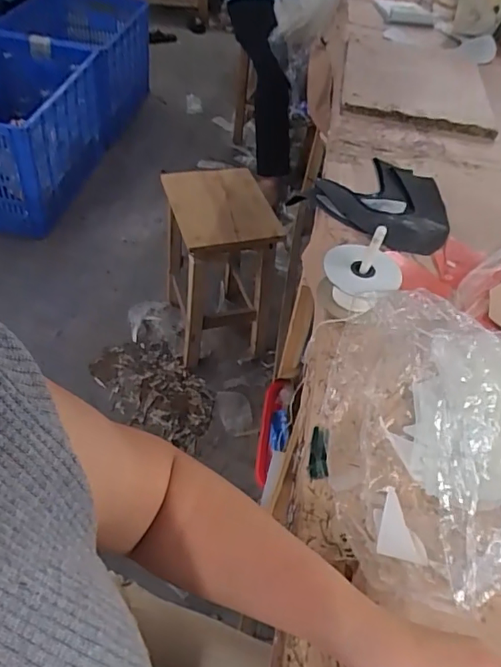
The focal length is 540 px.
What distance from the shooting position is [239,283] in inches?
64.61

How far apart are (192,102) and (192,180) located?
4.810ft

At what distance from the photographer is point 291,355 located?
111.6 centimetres

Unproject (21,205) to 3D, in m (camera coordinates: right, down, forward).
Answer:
(-0.724, -0.406, 1.696)

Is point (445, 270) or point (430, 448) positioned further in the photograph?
point (445, 270)

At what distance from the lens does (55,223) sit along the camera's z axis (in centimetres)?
185.4

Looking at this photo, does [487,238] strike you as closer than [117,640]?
No

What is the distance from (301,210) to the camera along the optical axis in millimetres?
1848

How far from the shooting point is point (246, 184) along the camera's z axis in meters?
1.348

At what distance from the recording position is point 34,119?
1.644 m

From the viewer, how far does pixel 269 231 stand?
1215 millimetres

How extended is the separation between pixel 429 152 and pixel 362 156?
12.6 cm

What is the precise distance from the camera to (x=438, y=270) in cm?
72.8

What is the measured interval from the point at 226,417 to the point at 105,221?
3.089ft

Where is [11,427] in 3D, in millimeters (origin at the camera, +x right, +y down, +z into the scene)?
(-114, 45, 257)

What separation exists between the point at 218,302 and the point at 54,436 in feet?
4.748

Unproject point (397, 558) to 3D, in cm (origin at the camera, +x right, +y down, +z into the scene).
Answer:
(11.3, 17.3, 41.2)

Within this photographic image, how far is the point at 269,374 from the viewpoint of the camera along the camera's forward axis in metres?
1.489

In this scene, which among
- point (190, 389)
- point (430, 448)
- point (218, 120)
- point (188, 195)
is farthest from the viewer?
point (218, 120)

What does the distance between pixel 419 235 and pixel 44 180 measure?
142.1cm

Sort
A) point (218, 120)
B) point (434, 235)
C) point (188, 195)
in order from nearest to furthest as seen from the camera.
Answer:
point (434, 235) < point (188, 195) < point (218, 120)

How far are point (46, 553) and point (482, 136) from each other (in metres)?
1.021

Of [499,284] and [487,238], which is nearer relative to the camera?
[499,284]
